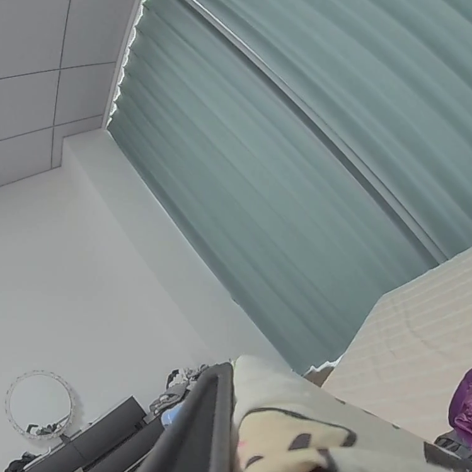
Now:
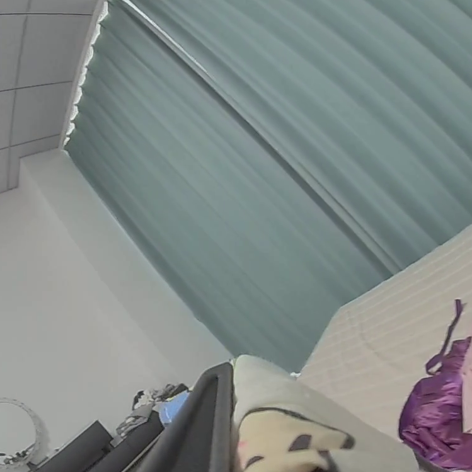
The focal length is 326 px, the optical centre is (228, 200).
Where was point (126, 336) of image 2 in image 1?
[164, 315]
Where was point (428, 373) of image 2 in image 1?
out of view
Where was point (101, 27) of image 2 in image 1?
[145, 8]
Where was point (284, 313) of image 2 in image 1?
[324, 299]
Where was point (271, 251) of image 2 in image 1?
[314, 235]
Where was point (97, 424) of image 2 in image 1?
[131, 400]
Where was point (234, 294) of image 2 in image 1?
[274, 278]
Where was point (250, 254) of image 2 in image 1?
[292, 238]
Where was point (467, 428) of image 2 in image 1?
out of view
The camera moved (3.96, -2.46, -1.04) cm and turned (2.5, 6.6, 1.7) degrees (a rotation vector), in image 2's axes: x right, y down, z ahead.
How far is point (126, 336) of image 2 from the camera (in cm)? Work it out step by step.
In image 1: (164, 315)
Lens distortion: too large to triangulate
Depth by eye ≈ 245.5 cm
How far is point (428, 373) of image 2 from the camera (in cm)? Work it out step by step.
In image 1: out of view, so can't triangulate
Depth by eye ≈ 58.9 cm
